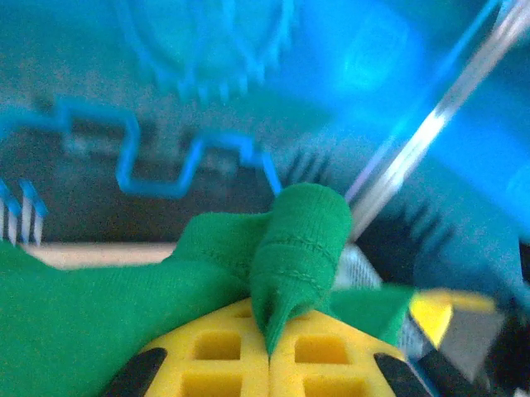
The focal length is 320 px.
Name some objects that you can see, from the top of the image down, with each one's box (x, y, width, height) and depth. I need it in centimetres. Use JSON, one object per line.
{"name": "metal rod", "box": [350, 0, 180, 240], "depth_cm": 65.5}
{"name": "blue wire rack", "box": [0, 98, 282, 101], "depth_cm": 47.4}

